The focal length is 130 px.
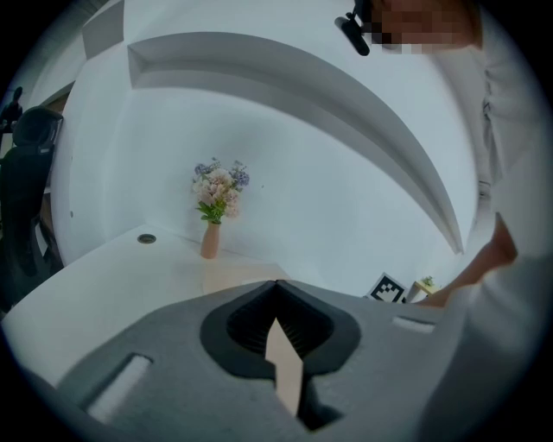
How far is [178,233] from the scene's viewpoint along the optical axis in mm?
458

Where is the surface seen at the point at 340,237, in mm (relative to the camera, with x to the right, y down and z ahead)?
(303, 86, 574)

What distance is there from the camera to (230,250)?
1.668 feet

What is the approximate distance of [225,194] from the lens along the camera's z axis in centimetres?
29.3

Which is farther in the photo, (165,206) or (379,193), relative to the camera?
(379,193)

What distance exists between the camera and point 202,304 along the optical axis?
0.064 metres

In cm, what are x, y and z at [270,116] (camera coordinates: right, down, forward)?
(-2.3, -37.9, 40.2)

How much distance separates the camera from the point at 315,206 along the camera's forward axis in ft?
1.689

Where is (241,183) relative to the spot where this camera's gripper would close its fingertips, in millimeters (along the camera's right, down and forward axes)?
(-111, -161, 261)

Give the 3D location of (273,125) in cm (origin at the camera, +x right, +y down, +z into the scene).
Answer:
(-1.0, -34.3, 41.4)

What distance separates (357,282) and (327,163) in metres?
0.717

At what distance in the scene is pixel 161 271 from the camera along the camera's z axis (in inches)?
10.79

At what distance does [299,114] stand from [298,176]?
24.6 centimetres

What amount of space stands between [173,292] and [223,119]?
55.6 cm

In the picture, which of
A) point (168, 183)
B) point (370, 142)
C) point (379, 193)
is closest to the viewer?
point (168, 183)

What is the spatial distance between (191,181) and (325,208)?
21.00 inches

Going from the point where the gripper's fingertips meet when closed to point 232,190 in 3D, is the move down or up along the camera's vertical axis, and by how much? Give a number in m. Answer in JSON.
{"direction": "up", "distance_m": 0.125}

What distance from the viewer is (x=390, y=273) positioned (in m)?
0.749

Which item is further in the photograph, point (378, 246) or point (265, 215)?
point (378, 246)

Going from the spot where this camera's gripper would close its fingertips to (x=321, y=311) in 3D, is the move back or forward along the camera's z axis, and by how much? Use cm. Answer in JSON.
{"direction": "back", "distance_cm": 4.8}

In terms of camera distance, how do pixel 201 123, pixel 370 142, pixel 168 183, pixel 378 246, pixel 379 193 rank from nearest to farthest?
pixel 201 123
pixel 168 183
pixel 370 142
pixel 379 193
pixel 378 246

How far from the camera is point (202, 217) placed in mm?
325

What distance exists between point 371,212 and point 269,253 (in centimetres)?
53.6

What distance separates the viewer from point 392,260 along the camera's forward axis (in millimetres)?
710

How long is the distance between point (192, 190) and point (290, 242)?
1.432 feet

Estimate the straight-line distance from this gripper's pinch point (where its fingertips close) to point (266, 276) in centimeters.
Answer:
37.0

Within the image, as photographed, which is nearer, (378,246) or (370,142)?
(370,142)
